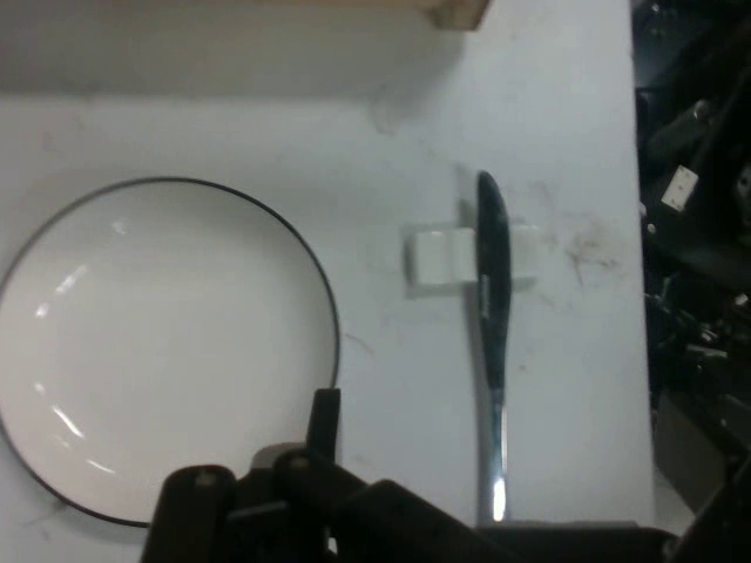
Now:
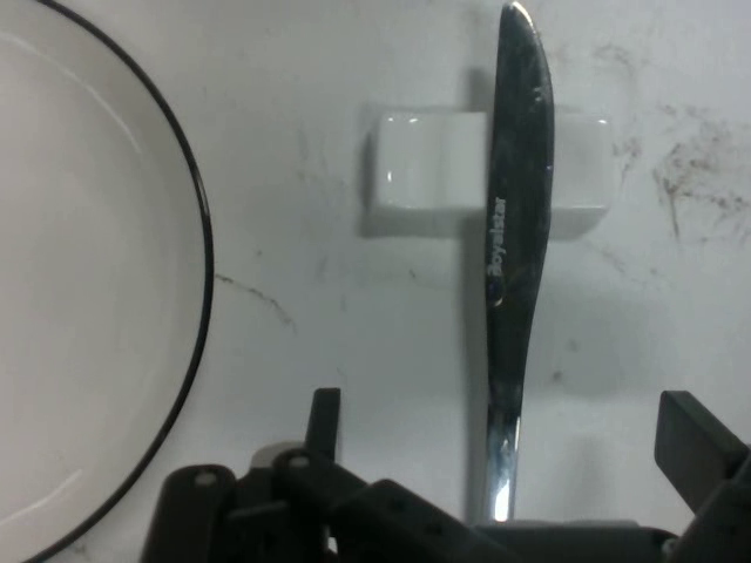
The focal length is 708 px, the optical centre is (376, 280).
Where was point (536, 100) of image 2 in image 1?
[500, 221]
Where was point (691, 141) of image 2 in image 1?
[584, 231]
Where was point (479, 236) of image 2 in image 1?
[474, 295]
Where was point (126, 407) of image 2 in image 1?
[288, 407]
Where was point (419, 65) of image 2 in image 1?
[431, 200]
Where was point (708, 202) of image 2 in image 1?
[596, 264]
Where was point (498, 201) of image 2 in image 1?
[483, 276]
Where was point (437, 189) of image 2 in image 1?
[450, 272]
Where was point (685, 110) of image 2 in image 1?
[580, 215]
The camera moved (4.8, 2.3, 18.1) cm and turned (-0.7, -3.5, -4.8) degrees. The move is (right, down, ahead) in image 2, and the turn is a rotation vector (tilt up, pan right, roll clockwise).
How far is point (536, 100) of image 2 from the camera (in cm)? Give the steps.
In image 1: (500, 221)
Lens distortion: small
Without the rotation = (500, 221) rotated by (0.7, 3.5, 4.8) degrees = (550, 224)
Parallax in y = 224 - 100 = 124 px
Pixels from centre = 224 - 280 = -56 px
Depth = (focal length · move down - pixels from centre · move ahead) / parallax = (708 · 2.3 - (-56) · 18.1) / 124 = (1628.4 - (-1013.6)) / 124 = 2642 / 124 = 21.3 cm
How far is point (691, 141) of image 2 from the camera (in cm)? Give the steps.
In image 1: (584, 231)
Lens distortion: small
Without the rotation = (584, 231) rotated by (0.7, 3.5, 4.8) degrees = (636, 241)
Parallax in y = 241 - 141 = 100 px
Pixels from centre = 241 - 280 = -39 px
Depth = (focal length · move down - pixels from centre · move ahead) / parallax = (708 · 2.3 - (-39) · 18.1) / 100 = (1628.4 - (-705.9)) / 100 = 2334.3 / 100 = 23.3 cm
